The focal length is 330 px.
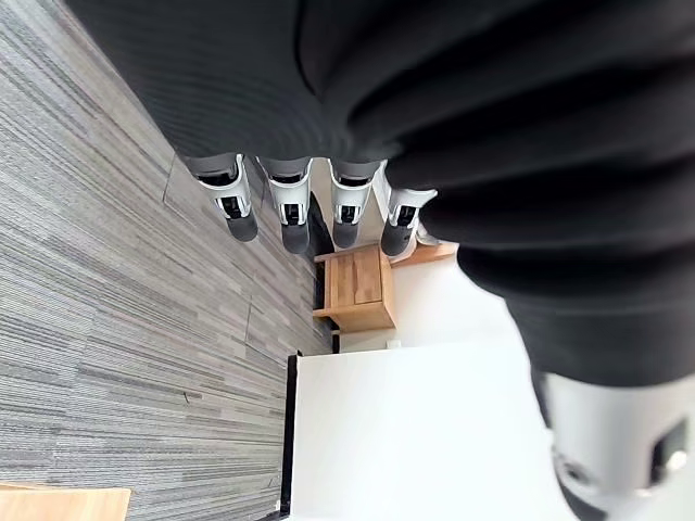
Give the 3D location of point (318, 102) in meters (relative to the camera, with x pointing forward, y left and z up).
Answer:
(0.061, 0.007, 0.032)

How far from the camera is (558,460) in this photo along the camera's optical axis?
0.317 feet

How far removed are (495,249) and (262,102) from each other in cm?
5.4

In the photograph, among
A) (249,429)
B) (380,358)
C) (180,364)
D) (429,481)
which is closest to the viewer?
(180,364)

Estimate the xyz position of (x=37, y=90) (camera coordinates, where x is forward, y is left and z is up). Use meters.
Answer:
(0.633, 0.627, 0.359)

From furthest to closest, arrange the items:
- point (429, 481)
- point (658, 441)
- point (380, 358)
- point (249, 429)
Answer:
1. point (380, 358)
2. point (429, 481)
3. point (249, 429)
4. point (658, 441)

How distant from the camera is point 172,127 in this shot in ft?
0.26

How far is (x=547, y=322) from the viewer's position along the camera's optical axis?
65mm

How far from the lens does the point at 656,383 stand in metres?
0.06

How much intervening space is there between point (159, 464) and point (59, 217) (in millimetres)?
564

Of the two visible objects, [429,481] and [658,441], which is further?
[429,481]

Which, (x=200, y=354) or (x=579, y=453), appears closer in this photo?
(x=579, y=453)

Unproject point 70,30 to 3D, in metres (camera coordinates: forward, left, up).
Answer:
(0.709, 0.633, 0.537)

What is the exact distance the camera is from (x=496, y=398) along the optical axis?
121.5cm

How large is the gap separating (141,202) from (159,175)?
105 mm

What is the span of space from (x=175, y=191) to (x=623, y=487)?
1.05 m

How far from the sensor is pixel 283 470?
114.1cm

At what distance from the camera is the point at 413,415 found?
1293mm

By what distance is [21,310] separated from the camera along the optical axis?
1.817 feet

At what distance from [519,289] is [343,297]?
6.094 feet

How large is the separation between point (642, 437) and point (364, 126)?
91 millimetres

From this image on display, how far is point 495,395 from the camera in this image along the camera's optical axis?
122.0 cm
